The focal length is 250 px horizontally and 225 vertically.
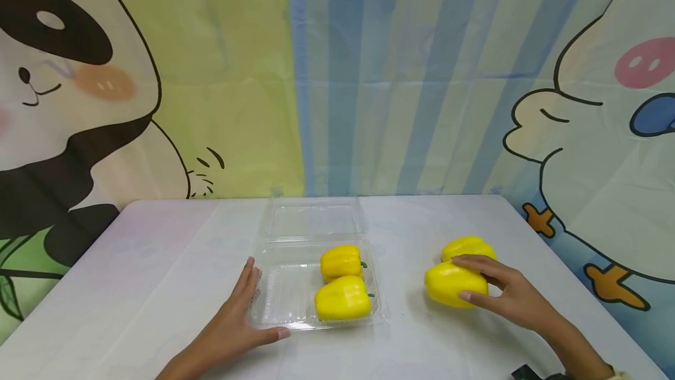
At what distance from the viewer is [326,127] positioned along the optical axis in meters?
0.54

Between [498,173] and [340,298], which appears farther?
[498,173]

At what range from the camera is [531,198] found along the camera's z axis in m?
0.66

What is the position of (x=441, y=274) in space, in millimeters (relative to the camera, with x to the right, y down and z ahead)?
(164, 149, 404)

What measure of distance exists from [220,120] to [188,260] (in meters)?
0.32

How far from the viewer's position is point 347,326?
0.40 m

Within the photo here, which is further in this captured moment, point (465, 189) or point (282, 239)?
point (465, 189)

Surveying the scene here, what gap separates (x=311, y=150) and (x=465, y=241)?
382 millimetres

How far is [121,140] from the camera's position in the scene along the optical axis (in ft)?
1.82

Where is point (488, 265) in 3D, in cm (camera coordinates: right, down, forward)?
(22.9, 12.8, 38.6)

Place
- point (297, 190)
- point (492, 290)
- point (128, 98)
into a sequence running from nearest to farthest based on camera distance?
point (492, 290), point (128, 98), point (297, 190)

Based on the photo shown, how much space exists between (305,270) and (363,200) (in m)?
0.26

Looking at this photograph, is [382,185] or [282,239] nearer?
[282,239]

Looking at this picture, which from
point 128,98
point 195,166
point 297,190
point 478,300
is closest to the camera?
point 478,300

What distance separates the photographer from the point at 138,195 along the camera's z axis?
2.079 ft

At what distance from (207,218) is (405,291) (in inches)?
18.97

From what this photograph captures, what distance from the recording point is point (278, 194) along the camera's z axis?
670mm

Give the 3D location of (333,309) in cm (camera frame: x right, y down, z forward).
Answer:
(-0.6, 20.1, 38.7)

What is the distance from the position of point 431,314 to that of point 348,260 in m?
0.18

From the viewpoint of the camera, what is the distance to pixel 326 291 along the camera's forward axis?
0.40m

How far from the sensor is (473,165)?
2.147ft

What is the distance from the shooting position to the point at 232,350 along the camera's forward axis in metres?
0.33

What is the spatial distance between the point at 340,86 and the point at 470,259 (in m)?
0.40
